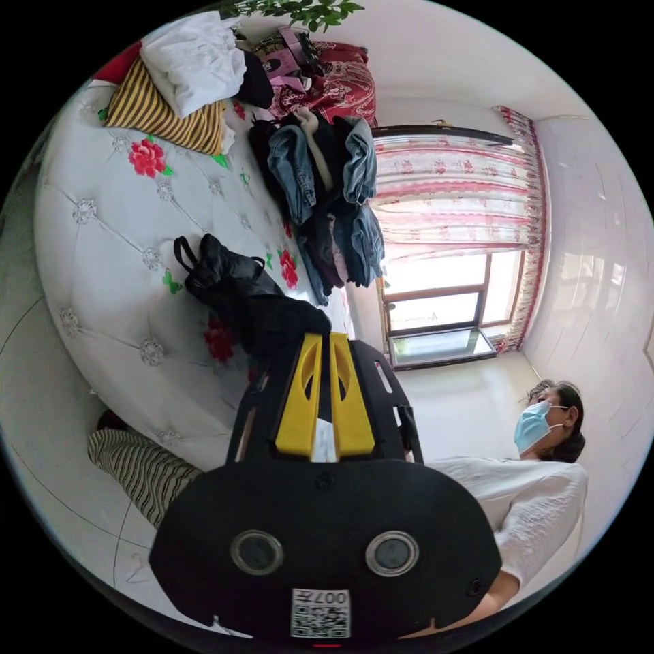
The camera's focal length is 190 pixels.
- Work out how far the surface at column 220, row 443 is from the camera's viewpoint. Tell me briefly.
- It's 0.9 ft away.
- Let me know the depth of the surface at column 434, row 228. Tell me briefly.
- Depth: 5.7 ft.
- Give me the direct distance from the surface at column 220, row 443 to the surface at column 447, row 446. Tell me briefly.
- Close to 7.8 ft.
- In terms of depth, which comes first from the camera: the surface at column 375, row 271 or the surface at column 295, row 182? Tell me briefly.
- The surface at column 295, row 182 is closer.
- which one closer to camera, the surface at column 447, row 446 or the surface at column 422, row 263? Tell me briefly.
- The surface at column 447, row 446.
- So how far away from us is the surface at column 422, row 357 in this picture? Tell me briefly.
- Maybe 9.2 ft.
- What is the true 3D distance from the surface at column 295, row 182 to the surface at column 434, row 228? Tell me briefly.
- Estimated: 6.0 ft.
